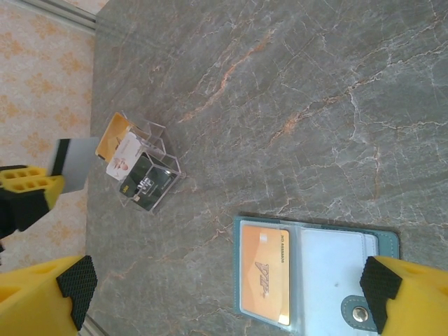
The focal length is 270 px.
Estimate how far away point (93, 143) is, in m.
0.338
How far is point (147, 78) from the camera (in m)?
0.468
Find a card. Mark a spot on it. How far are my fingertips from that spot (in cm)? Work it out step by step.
Where the fingertips would meet: pixel (227, 268), depth ≈ 9.3 cm
Card: pixel (264, 246), depth ≈ 26.7 cm
Forward = object depth - fingertip depth = 26.7 - 9.3 = 17.4 cm
Right of the fingertips ≈ 3.7 cm
Down from the fingertips ≈ 4.4 cm
Distance = √(forward² + right² + down²) = √(17.4² + 3.7² + 4.4²) = 18.3 cm
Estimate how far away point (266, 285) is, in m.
0.264
